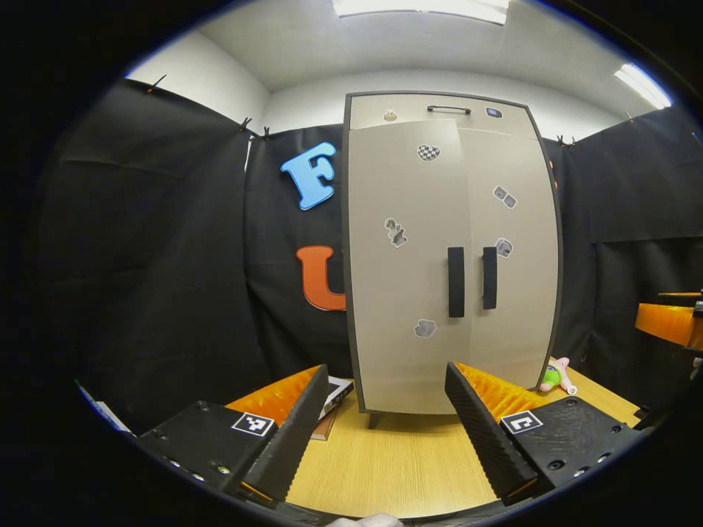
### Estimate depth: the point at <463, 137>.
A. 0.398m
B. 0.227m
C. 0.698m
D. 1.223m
A

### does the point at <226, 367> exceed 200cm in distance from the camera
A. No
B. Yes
A

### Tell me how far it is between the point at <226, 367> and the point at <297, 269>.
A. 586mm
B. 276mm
A

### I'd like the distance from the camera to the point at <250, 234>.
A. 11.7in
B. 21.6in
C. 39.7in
C

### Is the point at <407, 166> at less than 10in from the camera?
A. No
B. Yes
A

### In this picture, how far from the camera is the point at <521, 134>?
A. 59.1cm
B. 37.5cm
B

